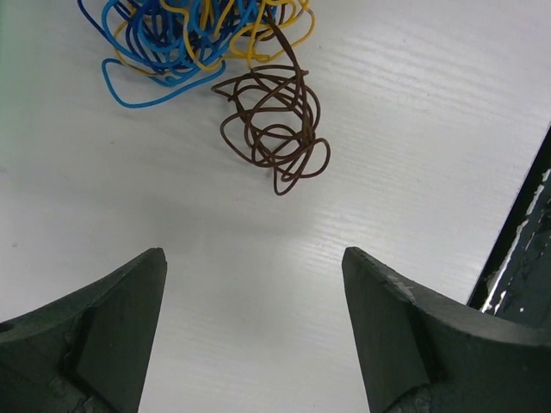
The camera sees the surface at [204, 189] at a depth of 0.206 m.
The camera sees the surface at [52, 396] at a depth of 0.065 m.
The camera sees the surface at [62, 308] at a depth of 0.085 m.
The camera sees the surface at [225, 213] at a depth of 0.210 m.
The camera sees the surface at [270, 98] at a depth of 0.195 m.
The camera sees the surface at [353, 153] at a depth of 0.207 m.
